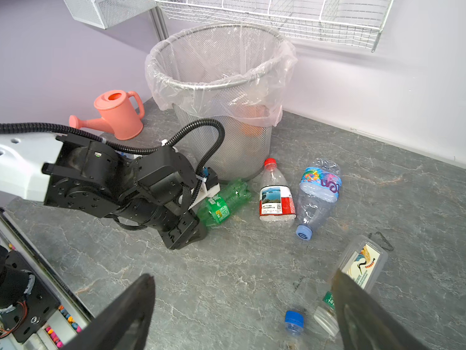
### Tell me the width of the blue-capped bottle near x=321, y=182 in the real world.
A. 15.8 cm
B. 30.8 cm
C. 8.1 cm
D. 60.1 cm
C

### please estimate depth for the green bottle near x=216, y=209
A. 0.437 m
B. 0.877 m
A

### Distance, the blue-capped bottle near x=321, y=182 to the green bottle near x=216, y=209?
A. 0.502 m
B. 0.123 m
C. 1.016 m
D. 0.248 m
D

